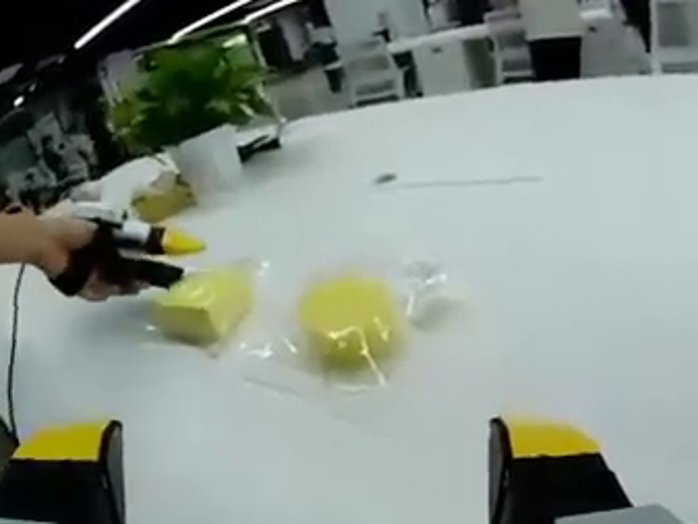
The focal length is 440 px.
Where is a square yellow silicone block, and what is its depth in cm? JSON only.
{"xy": [206, 303], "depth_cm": 41.3}
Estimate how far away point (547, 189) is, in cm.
46.9
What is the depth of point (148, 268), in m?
0.495
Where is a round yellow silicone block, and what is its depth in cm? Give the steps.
Pixel: (349, 311)
Endpoints: (305, 332), (397, 309)
Size in the image = sqrt((397 - 305)^2 + (332 - 309)^2) = 95 px
True size ≈ 7.4 cm
Distance = focal length * true size / size in the image = 440 * 7.4 / 95 = 34.3 cm
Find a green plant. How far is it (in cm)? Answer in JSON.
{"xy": [197, 90], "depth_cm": 84.8}
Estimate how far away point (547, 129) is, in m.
0.639
